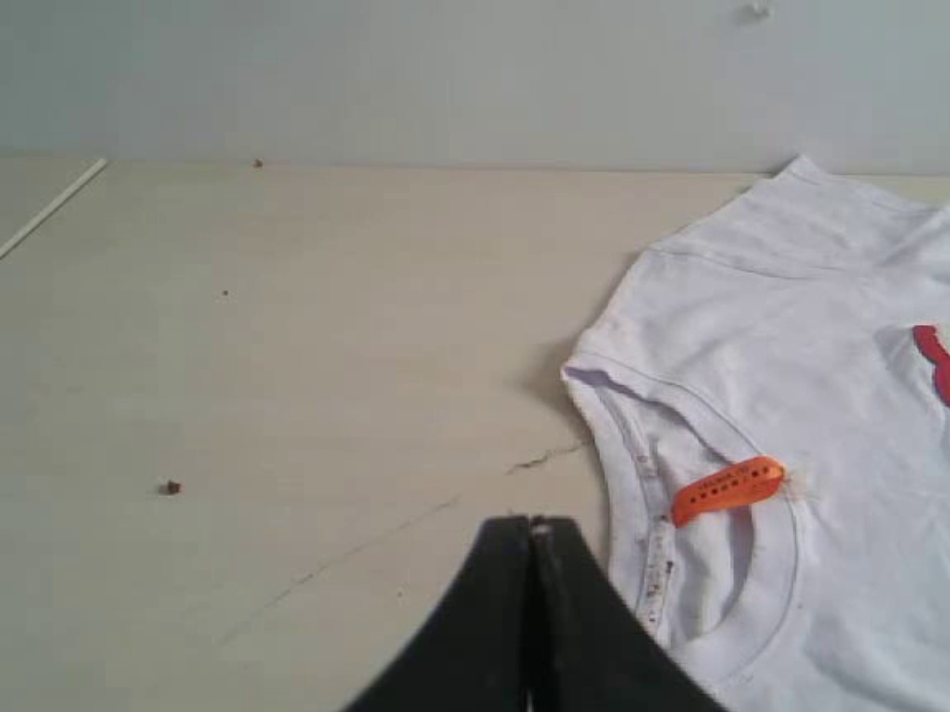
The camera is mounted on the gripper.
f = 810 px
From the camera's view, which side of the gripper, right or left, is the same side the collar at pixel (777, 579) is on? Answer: Right
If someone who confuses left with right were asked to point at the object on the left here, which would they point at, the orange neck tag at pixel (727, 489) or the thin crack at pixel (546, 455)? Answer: The orange neck tag
